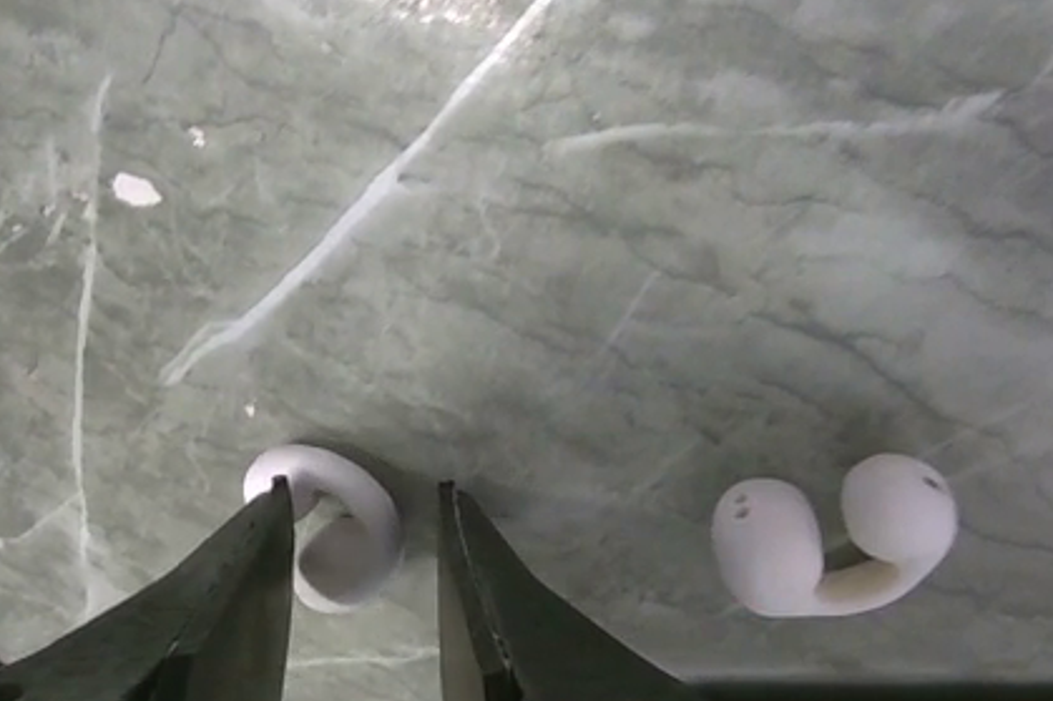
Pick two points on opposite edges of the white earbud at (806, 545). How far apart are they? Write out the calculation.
Physical size ≈ 2.7 cm
Edge pixels: (719, 563), (956, 517)
Size in pixels = √((956 - 719)² + (563 - 517)²) = 241 px
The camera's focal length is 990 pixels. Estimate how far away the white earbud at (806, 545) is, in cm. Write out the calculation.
Distance from the camera = focal length · physical size / size in pixels = 990 · 2.7 / 241 = 11.1 cm
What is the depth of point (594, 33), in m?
0.110
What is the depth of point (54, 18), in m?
0.137
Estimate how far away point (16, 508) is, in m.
0.196
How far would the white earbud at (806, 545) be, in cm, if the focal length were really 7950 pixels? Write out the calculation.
Distance from the camera = focal length · physical size / size in pixels = 7950 · 2.7 / 241 = 89.1 cm
